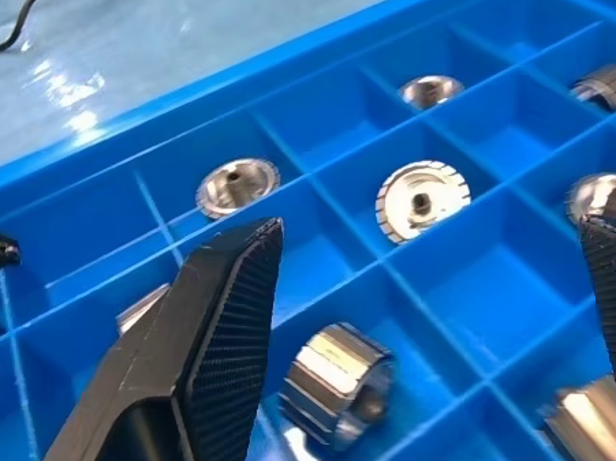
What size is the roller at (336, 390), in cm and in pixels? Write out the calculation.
Real size ≈ 3.3 cm
Edge pixels: (307, 434), (370, 341)
Size in the image = √((370 - 307)² + (434 - 341)²) = 112 px
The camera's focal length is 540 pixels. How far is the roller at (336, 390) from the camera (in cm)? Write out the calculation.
Depth = focal length × real size / size in the image = 540 × 3.3 / 112 = 15.9 cm
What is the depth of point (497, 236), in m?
0.217
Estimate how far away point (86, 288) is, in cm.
21.6
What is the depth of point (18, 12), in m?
0.418
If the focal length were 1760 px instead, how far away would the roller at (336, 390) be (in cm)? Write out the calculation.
Depth = focal length × real size / size in the image = 1760 × 3.3 / 112 = 51.9 cm
